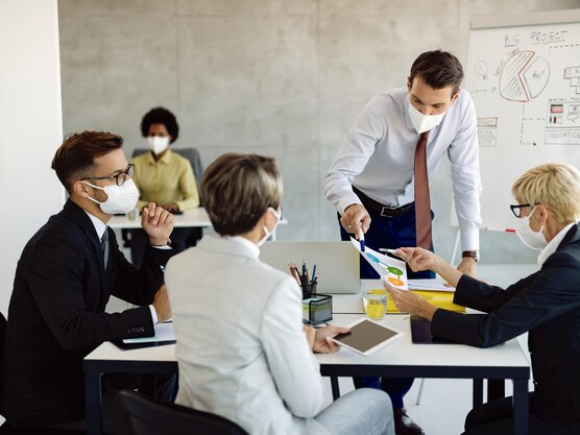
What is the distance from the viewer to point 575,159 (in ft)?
15.0

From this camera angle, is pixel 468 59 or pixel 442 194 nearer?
pixel 468 59

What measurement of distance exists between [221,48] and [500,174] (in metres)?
2.83

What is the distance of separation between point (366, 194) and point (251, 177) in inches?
64.1

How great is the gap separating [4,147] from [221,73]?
357 cm

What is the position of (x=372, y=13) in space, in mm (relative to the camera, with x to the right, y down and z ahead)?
(702, -1731, 6400)

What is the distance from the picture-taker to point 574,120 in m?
4.56

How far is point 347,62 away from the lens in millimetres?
6462

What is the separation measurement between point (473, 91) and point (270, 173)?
339 centimetres

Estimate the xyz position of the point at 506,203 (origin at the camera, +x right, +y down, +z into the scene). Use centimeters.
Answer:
(136, -9, 475)

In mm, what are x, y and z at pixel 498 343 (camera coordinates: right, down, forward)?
(569, 345, 2062)

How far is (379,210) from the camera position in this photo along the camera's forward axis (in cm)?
323

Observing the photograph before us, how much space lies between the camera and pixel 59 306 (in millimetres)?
2078

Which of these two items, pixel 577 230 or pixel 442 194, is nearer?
pixel 577 230

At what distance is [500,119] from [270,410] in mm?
3550

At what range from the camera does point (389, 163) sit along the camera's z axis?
319 centimetres

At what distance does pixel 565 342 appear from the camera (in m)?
2.01

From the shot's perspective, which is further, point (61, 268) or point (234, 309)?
point (61, 268)

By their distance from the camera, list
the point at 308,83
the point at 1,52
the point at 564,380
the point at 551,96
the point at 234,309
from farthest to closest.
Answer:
the point at 308,83, the point at 551,96, the point at 1,52, the point at 564,380, the point at 234,309

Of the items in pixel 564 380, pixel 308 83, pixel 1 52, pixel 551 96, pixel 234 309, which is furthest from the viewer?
pixel 308 83

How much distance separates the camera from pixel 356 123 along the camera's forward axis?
3139 mm

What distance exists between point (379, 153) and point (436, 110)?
371mm

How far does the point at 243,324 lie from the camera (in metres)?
1.60
